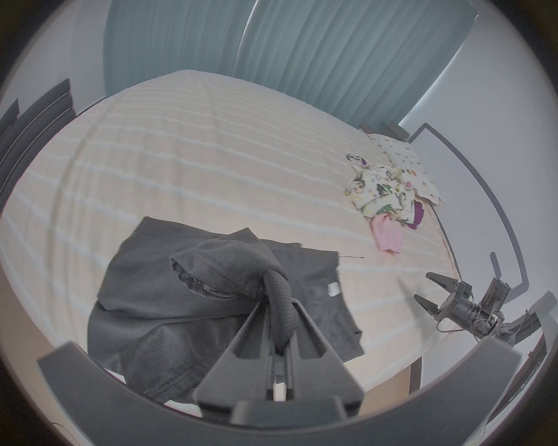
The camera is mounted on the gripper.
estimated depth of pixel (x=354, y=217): 37.0 cm
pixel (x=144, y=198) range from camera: 20.1 cm
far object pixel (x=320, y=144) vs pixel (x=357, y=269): pixel (x=320, y=144)
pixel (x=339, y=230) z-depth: 32.3 cm
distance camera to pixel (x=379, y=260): 32.6 cm
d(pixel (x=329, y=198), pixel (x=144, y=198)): 39.4 cm
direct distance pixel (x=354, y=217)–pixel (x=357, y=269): 14.2 cm
